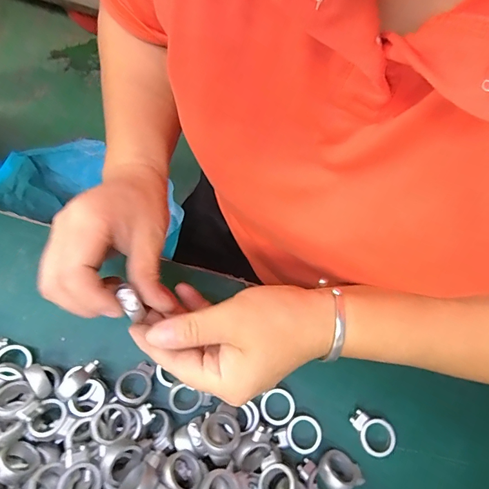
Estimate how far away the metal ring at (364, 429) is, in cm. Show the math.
Endpoints: (359, 408), (384, 457)
Actual size ≈ 4.2 cm
Size in pixels = √((384 − 359)² + (457 − 408)²) = 55 px
Focal length ≈ 360 px
Depth = focal length × actual size / size in pixels = 360 × 4.2 / 55 = 27.5 cm
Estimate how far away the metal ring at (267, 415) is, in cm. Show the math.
Endpoints: (277, 388), (277, 426)
Actual size ≈ 3.0 cm
Size in pixels = 426 − 388 = 38 px
Depth = focal length × actual size / size in pixels = 360 × 3.0 / 38 = 28.4 cm
